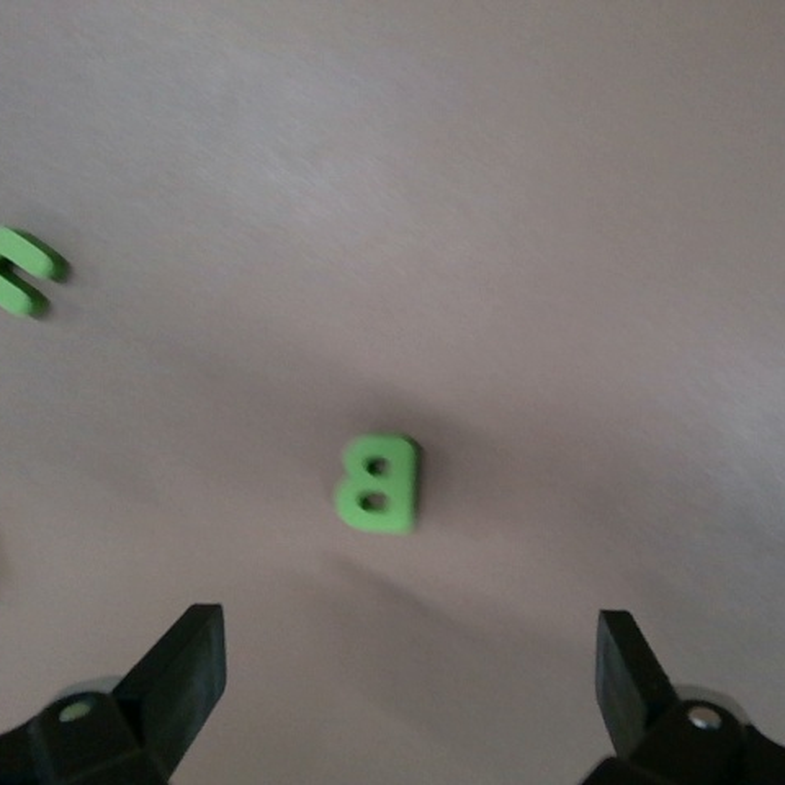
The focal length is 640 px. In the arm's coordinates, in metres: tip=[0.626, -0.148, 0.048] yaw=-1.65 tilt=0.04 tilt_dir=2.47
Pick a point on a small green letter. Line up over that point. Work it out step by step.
Small green letter: pixel (378, 486)
Spot straight below the gripper: (424, 563)
Offset right in the picture ≈ -0.013 m
Offset up in the picture ≈ 0.030 m
Picture right, in the arm's axes = (cos(yaw), sin(yaw)) = (cos(-1.65), sin(-1.65)) = (-0.079, -0.997)
Picture up, in the arm's axes = (-sin(yaw), cos(yaw)) = (0.997, -0.079)
Move = offset right * picture right + offset up * picture up = -0.013 * (-0.079, -0.997) + 0.030 * (0.997, -0.079) = (0.031, 0.011) m
New position = tip + move = (0.626, -0.148) + (0.031, 0.011) = (0.657, -0.137) m
Distance to move = sqrt(0.031^2 + 0.011^2) = 0.033 m
Lined up before the move (within 0.02 m)? 0.033 >= 0.02, so no
